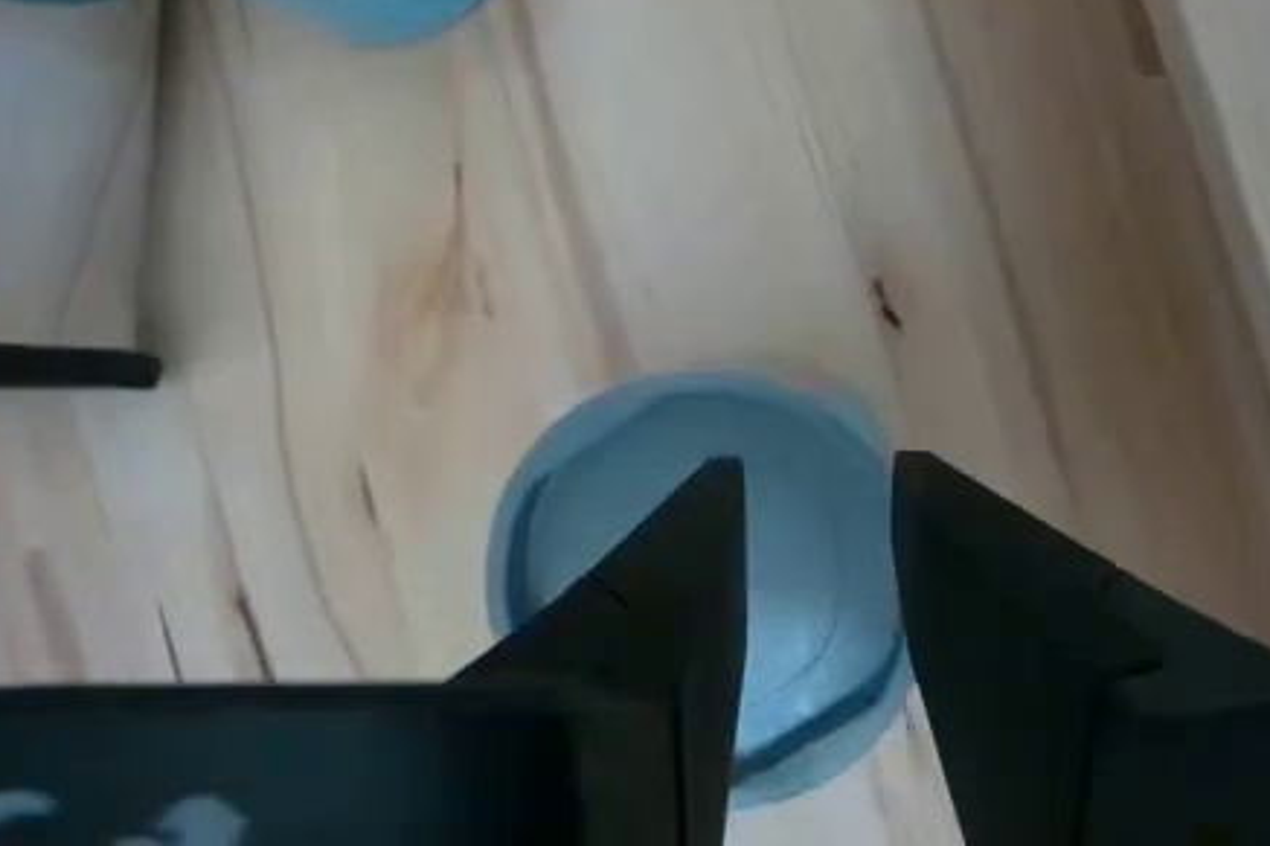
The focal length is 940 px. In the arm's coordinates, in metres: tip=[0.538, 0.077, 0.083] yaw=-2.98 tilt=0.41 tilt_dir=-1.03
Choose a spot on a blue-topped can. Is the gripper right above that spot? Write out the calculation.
Blue-topped can: pixel (637, 446)
Where the gripper would land: (832, 467)
Error right in the picture ≈ -0.029 m
Error up in the picture ≈ 0.003 m
Picture right, in the arm's axes = (cos(yaw), sin(yaw)) = (cos(-2.98), sin(-2.98)) = (-0.987, -0.161)
Picture up, in the arm's axes = (-sin(yaw), cos(yaw)) = (0.161, -0.987)
Move = error right * picture right + error up * picture up = -0.029 * (-0.987, -0.161) + 0.003 * (0.161, -0.987) = (0.029, 0.002) m
Target = tip + move = (0.538, 0.077) + (0.029, 0.002) = (0.567, 0.079) m
Length of the move = sqrt(0.029^2 + 0.002^2) = 0.029 m
Lined up (within 0.02 m)? 0.029 >= 0.02, so no
